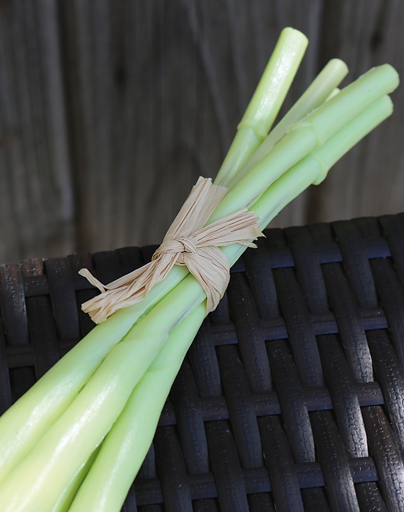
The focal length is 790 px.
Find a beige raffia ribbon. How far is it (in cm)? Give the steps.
Location: (183, 252)
Edge pixels: (91, 315), (246, 211)
Span in the image = √((246 − 91)² + (315 − 211)²) = 187 px
Actual span ≈ 7.7 cm
Distance = focal length × actual span / span in the image = 790 × 7.7 / 187 = 32.5 cm
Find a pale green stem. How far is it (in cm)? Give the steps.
Location: (308, 136)
Edge pixels: (210, 219), (391, 67)
Span in the image = √((391 − 210)² + (219 − 67)²) = 236 px
Actual span ≈ 10.6 cm
Distance = focal length × actual span / span in the image = 790 × 10.6 / 236 = 35.5 cm
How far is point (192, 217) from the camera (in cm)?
33.6
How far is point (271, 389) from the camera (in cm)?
33.3
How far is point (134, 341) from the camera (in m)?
0.305
